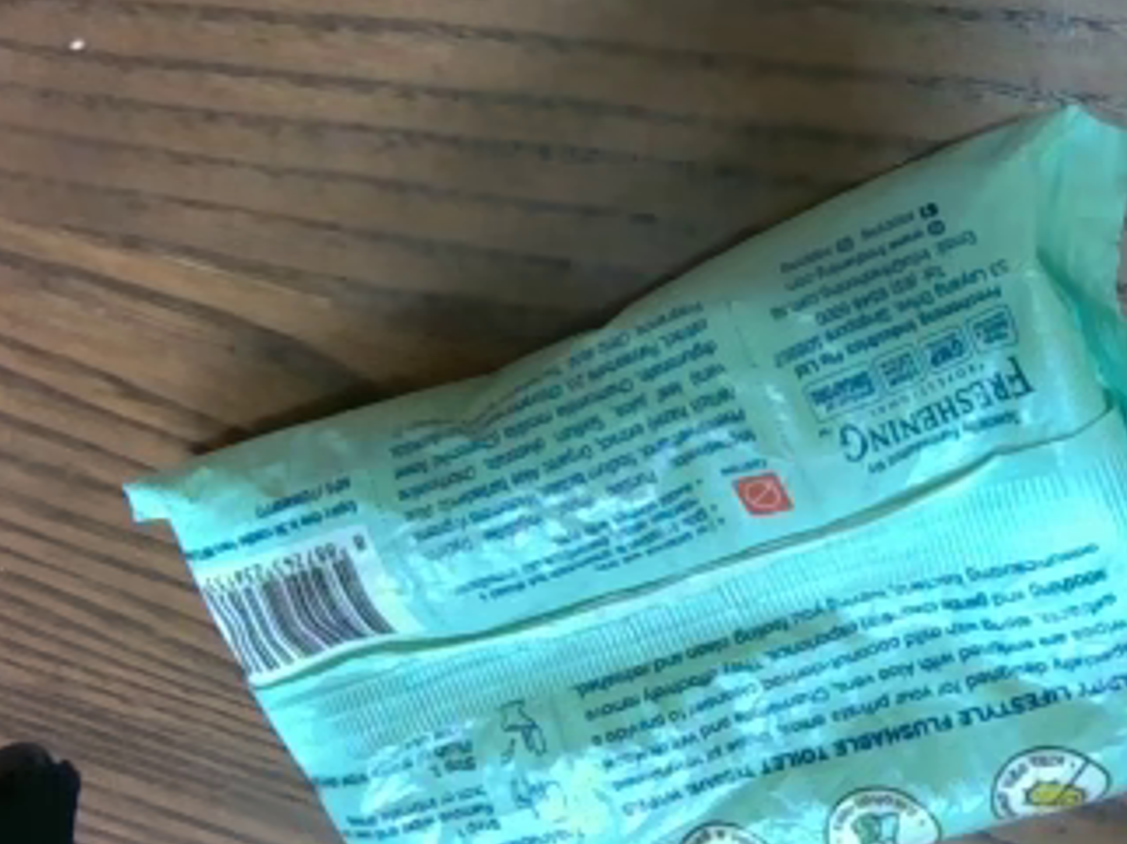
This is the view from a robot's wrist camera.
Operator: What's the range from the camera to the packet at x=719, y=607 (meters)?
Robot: 0.126 meters.
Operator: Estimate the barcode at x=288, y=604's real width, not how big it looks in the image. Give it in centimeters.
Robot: 1.3 centimeters.
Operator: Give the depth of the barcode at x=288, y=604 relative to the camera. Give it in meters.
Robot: 0.135 meters.
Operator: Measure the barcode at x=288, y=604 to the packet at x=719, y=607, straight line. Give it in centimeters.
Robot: 5.2 centimeters.
